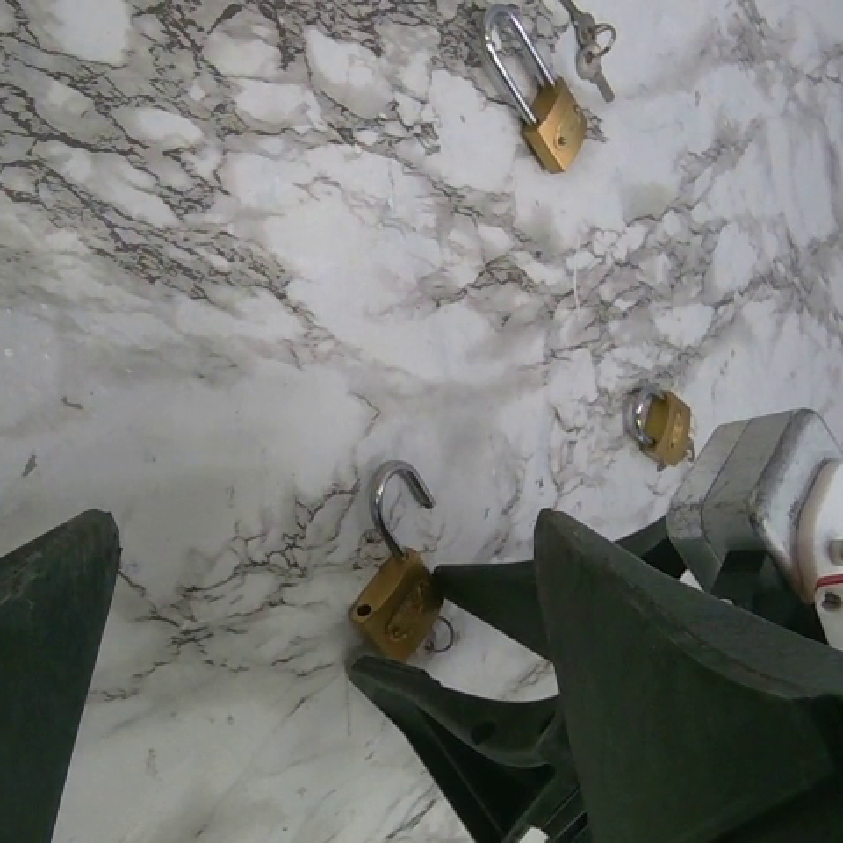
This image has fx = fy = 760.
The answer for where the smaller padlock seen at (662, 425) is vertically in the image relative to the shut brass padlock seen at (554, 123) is down.
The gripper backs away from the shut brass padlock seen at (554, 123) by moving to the left.
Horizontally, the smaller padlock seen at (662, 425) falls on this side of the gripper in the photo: right
